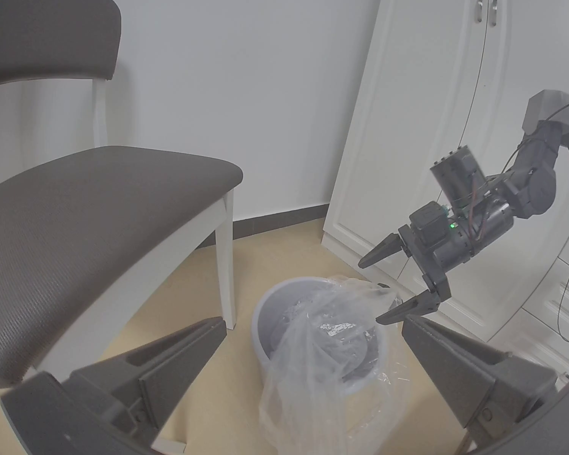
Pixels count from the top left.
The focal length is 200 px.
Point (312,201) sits 107.4 centimeters from the camera.
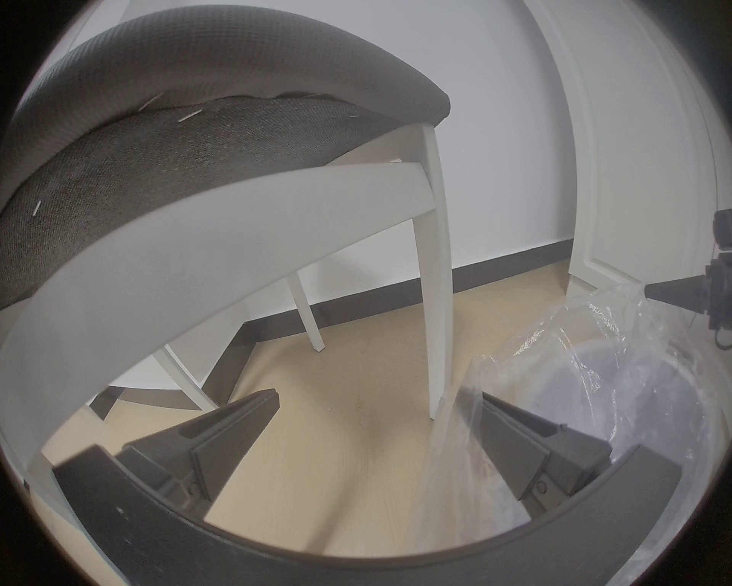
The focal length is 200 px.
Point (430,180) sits 13.6 centimeters from the camera.
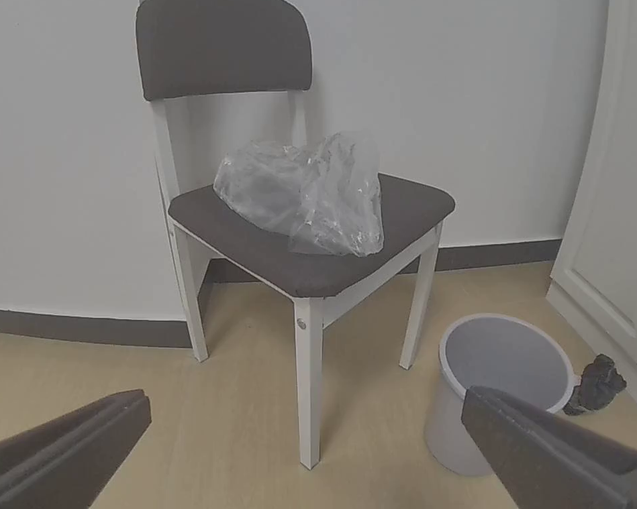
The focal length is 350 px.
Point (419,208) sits 54.2 centimeters from the camera.
